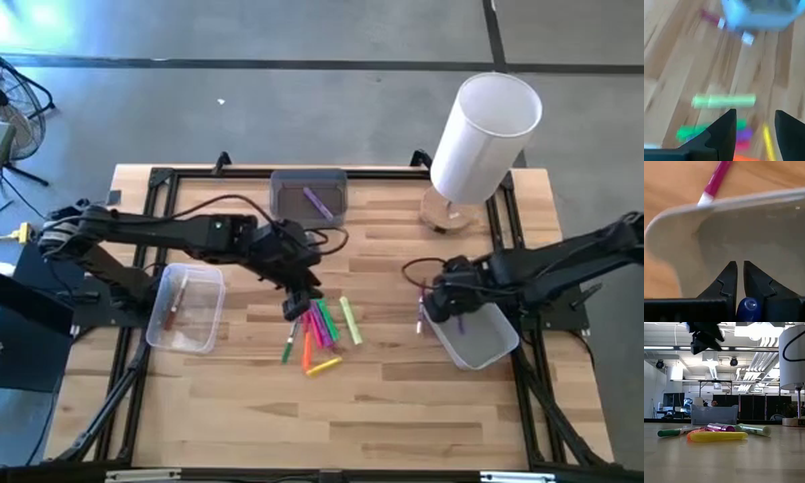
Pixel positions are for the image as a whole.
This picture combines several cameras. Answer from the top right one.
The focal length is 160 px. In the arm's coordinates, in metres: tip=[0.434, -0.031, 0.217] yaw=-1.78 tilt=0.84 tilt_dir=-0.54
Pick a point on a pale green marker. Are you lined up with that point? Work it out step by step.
Pale green marker: at (724, 100)
Going straight down, the gripper lands at: (711, 146)
Gap right in the picture ~ 0.015 m
Gap up in the picture ~ 0.082 m
Picture right, in the arm's axes = (cos(yaw), sin(yaw)) = (cos(-1.78), sin(-1.78)) = (-0.208, -0.978)
Picture up, in the arm's axes = (-sin(yaw), cos(yaw)) = (0.978, -0.208)
Move = gap right * picture right + gap up * picture up = 0.015 * (-0.208, -0.978) + 0.082 * (0.978, -0.208) = (0.077, -0.032) m
Goal = tip + move = (0.434, -0.031) + (0.077, -0.032) = (0.511, -0.063) m
Distance to move = sqrt(0.077**2 + (-0.032)**2) = 0.083 m
Lined up (within 0.02 m)? 0.083 >= 0.02, so no
